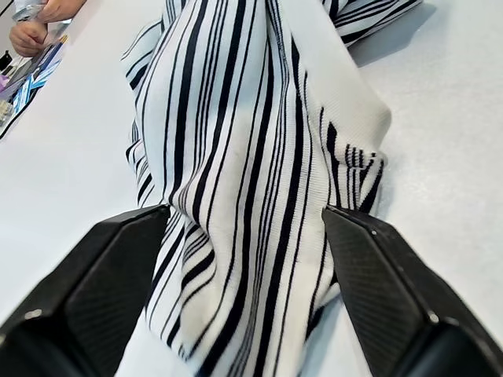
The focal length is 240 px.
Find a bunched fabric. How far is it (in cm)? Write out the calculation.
Position in the image: (259, 156)
Edge pixels: (138, 188), (378, 188)
Span in pixels = 378 - 138 = 240 px
Physical span ~ 12.3 cm
Depth = focal length * physical span / span in pixels = 240 * 12.3 / 240 = 12.3 cm
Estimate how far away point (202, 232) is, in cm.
10.5
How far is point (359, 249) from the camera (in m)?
0.070
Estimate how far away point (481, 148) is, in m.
0.100
